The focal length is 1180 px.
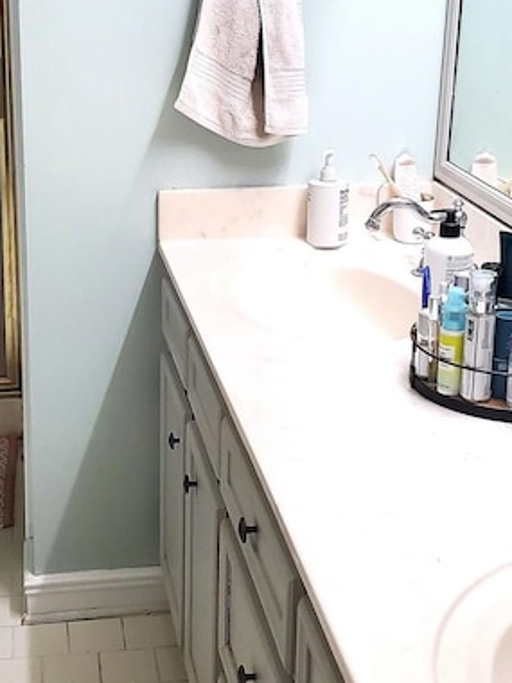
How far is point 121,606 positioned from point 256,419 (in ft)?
3.74

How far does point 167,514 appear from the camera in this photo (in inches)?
88.7

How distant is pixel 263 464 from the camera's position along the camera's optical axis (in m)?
1.31

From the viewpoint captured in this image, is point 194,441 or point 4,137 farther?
point 4,137

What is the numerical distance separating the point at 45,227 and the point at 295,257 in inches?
18.1

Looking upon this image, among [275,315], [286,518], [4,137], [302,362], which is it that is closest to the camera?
[286,518]

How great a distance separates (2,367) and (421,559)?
2274 millimetres

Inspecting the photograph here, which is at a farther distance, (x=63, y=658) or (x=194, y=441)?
(x=63, y=658)

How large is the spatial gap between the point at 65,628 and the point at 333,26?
128 centimetres

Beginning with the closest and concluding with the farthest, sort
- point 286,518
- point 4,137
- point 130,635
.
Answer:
point 286,518
point 130,635
point 4,137

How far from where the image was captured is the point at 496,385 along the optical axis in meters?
1.48

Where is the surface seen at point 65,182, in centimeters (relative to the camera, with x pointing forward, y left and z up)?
(212, 35, 29)

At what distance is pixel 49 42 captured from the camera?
2.01 m

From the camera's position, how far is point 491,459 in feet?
4.48

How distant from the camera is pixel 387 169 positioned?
7.41 feet

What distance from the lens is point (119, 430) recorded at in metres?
2.32

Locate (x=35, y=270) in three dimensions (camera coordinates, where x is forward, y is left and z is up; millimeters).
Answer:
(2167, 410, 132)

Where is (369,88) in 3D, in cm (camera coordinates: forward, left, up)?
(221, -21, 47)

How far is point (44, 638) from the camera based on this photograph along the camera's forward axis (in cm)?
234

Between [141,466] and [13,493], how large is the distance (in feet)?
2.18

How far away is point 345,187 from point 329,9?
0.32 m

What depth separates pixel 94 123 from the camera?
209 cm

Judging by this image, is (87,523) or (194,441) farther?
(87,523)
